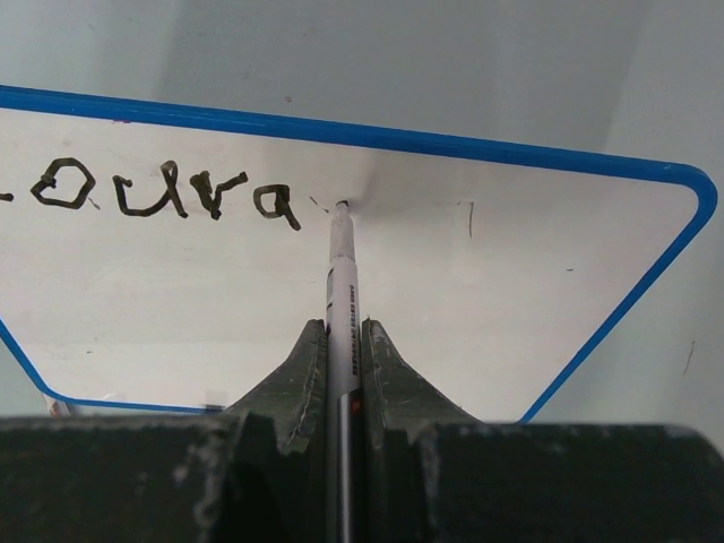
Q: distance between the white marker at [342, 283] and the point at [453, 32]?
roughly 27 centimetres
Please determine how far apart the point at [293, 480] and the point at [208, 260] are.
roughly 16 centimetres
The white marker at [342, 283] — depth?
roughly 15 centimetres
Which is the closer of the two, the point at [208, 260] or the point at [112, 334]?
the point at [208, 260]
The point at [453, 32] and the point at [218, 252]: which is further from the camera?
the point at [453, 32]
Find the distance between the point at [293, 480] and the camera.
roughly 6 centimetres
Estimate the distance from the camera to the point at [25, 77].
roughly 32 centimetres
Between the point at [112, 334] and the point at [25, 77], what's the distance?
roughly 21 centimetres
